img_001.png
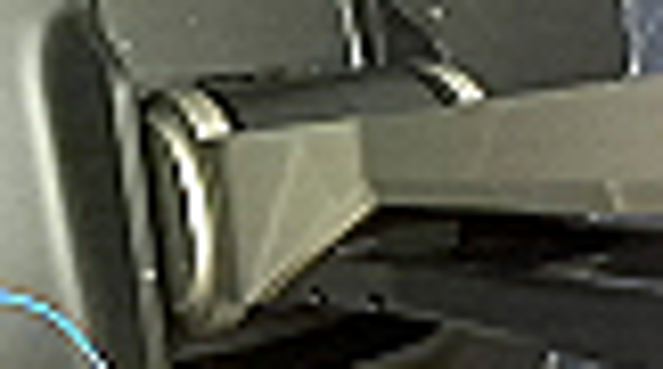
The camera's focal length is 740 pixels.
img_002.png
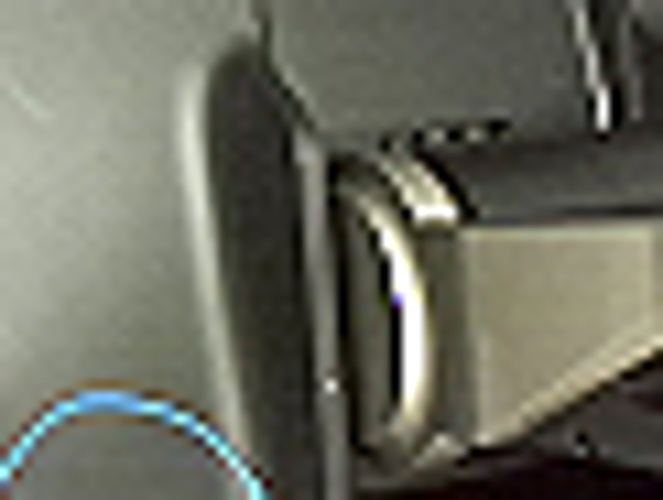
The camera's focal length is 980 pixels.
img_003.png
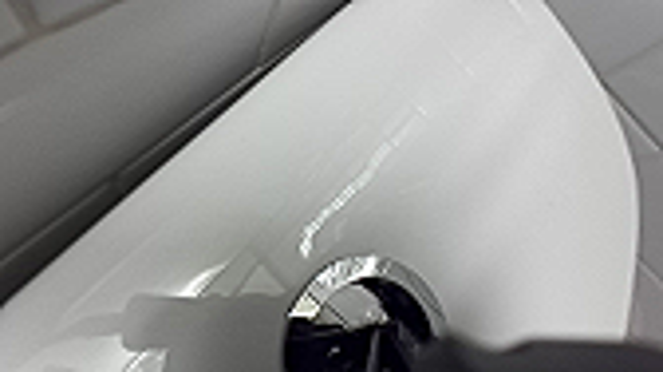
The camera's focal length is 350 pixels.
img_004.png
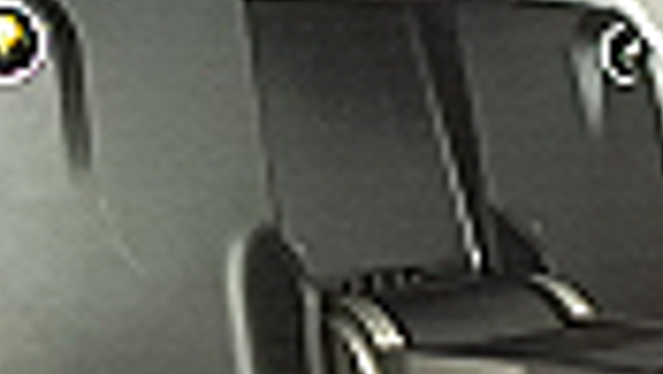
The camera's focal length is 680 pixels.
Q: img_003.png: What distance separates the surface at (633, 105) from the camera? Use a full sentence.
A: The estimated depth of the surface at (633, 105) from the camera is 26.6 cm.
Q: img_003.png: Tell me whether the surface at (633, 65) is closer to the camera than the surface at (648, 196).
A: yes
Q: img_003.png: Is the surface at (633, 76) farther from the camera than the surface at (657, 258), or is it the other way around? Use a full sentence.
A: Of the surface at (633, 76) and the surface at (657, 258), the more distant from the viewpoint is the surface at (657, 258).
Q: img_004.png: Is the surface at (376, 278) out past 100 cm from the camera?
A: no
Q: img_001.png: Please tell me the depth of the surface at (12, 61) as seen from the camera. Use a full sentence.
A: Measured from the camera, the surface at (12, 61) is 36.6 cm away.
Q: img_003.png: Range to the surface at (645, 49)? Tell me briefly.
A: The surface at (645, 49) sits 24.2 cm from the camera.
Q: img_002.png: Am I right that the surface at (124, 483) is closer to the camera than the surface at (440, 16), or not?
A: yes
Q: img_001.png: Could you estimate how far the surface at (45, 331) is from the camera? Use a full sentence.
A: The estimated depth of the surface at (45, 331) from the camera is 35.5 cm.
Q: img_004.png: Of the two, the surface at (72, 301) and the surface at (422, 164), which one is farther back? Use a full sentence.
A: Of the two, the surface at (72, 301) and the surface at (422, 164), the farther is the surface at (422, 164).
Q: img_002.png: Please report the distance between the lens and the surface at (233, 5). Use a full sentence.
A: The image puts the surface at (233, 5) at a depth of 41.6 cm.
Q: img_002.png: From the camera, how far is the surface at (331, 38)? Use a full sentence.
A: The range from the camera to the surface at (331, 38) is 46.7 cm.
